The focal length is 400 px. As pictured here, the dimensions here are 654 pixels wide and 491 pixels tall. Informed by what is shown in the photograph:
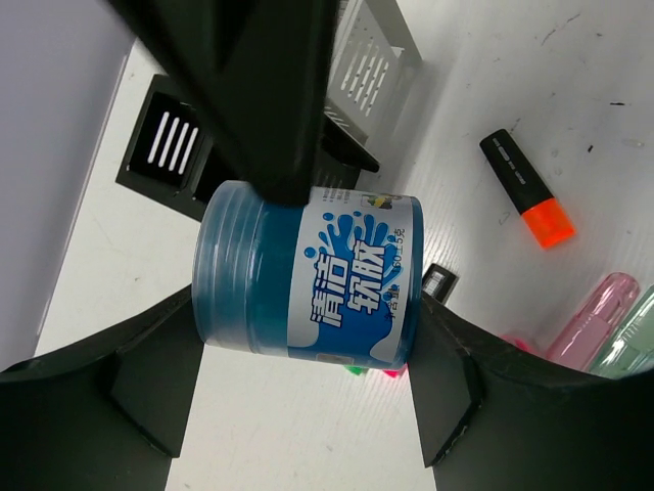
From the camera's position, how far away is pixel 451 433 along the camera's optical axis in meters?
0.091

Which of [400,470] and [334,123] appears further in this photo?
[400,470]

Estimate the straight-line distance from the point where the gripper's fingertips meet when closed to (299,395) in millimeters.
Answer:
285

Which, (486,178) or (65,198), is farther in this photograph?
(65,198)

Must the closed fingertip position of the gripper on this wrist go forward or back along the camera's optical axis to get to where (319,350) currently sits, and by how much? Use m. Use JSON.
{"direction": "back", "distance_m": 0.019}

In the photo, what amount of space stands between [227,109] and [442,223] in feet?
0.993

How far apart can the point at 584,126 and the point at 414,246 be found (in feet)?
0.933

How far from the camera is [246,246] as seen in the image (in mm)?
124

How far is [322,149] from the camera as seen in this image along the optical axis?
12.28 inches

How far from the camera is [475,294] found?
1.113 ft

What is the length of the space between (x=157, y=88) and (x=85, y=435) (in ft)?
1.168

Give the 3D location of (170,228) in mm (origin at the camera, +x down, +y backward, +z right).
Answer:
(-27, -515, -192)

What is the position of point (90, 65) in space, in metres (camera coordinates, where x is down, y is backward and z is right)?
(-0.276, -0.598, -0.345)

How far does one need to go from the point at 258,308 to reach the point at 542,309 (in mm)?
275

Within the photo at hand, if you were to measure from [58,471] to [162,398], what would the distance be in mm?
37

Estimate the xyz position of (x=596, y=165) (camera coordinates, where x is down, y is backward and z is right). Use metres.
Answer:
(-0.066, -0.310, 0.217)

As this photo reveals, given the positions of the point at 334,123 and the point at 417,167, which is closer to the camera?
the point at 334,123

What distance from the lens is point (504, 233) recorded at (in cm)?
33.5

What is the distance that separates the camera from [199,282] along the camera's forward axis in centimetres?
12.6

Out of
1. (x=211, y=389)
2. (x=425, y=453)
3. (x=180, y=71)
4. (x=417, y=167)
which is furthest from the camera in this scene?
(x=211, y=389)

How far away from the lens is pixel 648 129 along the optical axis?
0.977ft

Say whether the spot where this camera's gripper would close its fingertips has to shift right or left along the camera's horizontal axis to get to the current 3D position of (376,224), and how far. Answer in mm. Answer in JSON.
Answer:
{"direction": "right", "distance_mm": 23}

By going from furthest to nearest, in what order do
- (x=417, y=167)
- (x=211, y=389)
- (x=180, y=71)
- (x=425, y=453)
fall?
(x=211, y=389) → (x=417, y=167) → (x=425, y=453) → (x=180, y=71)

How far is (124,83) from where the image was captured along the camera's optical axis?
1.960 feet

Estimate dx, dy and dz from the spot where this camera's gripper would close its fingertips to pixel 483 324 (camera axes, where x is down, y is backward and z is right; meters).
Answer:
(0.046, -0.184, 0.143)

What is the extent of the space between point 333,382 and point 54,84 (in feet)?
1.849

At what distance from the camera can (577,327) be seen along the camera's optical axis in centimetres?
29.6
